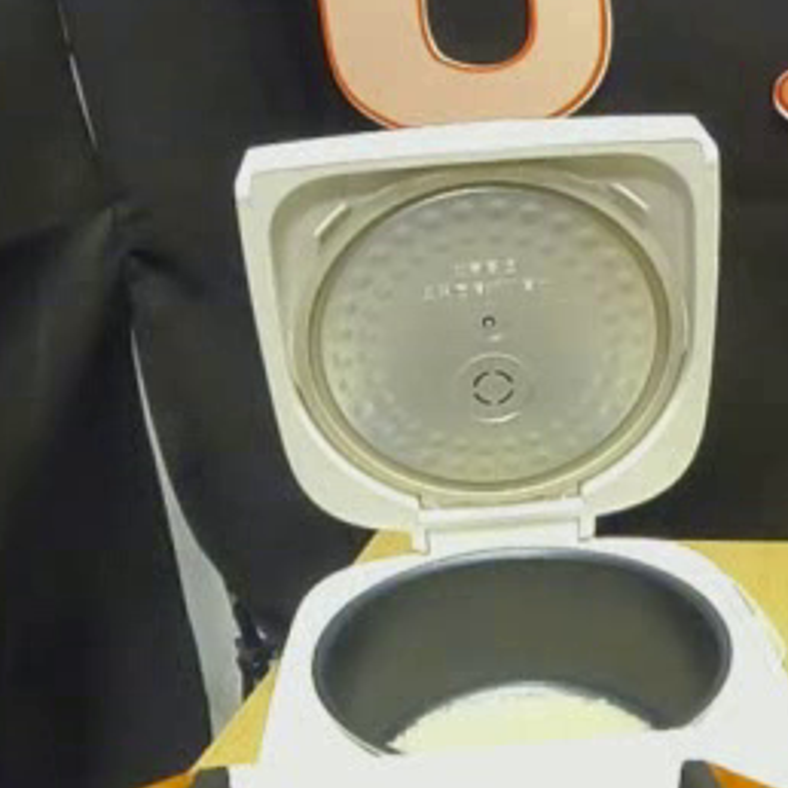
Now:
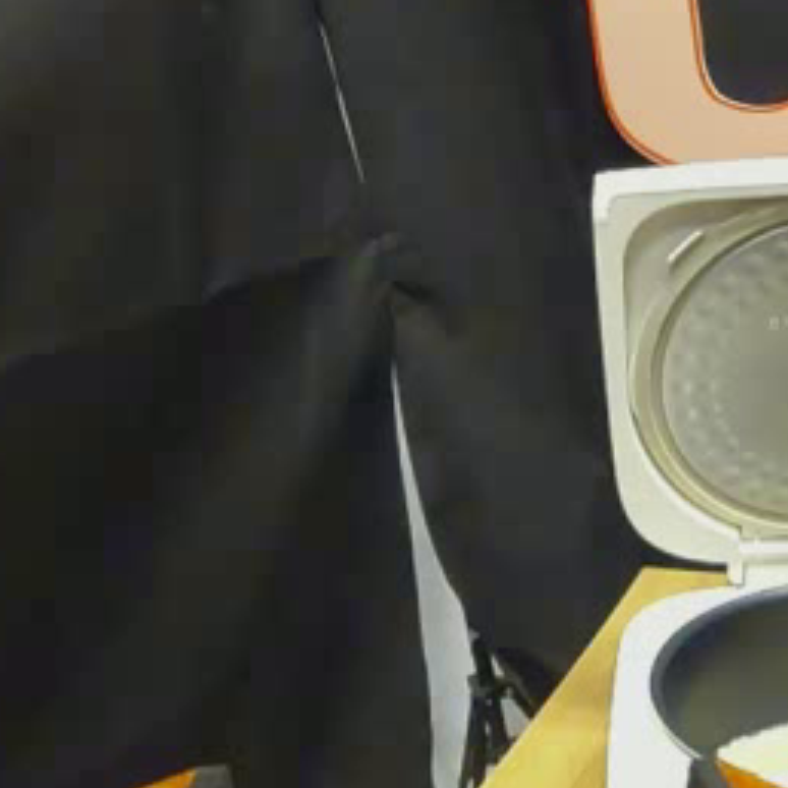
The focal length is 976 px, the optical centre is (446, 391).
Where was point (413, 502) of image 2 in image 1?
[161, 469]
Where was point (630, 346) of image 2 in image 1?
[286, 318]
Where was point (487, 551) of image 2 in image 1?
[232, 516]
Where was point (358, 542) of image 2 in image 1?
[104, 511]
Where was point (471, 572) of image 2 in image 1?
[222, 537]
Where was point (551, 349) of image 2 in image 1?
hidden
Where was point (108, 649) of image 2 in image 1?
out of view
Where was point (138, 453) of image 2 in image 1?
out of view
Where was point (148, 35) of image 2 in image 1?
out of view
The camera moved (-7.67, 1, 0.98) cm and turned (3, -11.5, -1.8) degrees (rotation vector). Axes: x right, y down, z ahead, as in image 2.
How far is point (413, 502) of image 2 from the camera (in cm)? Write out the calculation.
In image 1: (161, 469)
Lens distortion: too large to triangulate
Estimated depth: about 114.3 cm
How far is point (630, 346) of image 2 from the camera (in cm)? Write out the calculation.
In image 1: (286, 318)
Lens distortion: too large to triangulate
Estimated depth: about 49.1 cm
